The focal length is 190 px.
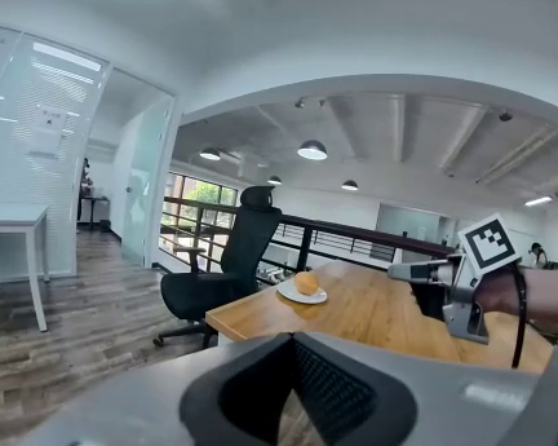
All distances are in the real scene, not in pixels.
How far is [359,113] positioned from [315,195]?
3.40 m

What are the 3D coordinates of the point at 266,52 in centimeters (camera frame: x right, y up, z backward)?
(-13.9, 180.7, -169.9)

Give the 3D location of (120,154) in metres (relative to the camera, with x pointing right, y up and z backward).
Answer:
(-3.571, 1.582, -3.621)

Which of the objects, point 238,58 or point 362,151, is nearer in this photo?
point 238,58

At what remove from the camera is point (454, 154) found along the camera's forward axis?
12.410 ft

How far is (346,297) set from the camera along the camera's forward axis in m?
0.58

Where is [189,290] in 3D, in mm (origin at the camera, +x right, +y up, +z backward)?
(-525, -388, -1041)

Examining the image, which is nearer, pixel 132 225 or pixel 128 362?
pixel 128 362

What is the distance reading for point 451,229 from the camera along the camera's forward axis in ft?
18.82

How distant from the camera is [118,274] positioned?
187.6cm

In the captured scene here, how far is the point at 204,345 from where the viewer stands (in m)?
1.04

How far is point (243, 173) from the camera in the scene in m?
5.67

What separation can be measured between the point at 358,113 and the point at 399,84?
122.76 inches

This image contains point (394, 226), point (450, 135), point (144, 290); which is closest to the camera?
point (144, 290)

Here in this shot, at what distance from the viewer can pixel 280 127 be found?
481.3cm

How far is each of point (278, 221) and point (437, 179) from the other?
6506 millimetres

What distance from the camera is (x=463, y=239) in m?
0.19

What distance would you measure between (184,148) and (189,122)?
9.131ft

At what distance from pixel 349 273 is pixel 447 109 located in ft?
13.60

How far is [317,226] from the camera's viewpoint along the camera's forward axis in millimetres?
1356

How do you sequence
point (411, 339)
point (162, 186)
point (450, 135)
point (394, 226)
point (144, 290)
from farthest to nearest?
point (394, 226) → point (450, 135) → point (162, 186) → point (144, 290) → point (411, 339)

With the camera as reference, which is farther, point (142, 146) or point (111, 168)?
point (111, 168)

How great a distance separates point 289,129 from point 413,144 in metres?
3.35
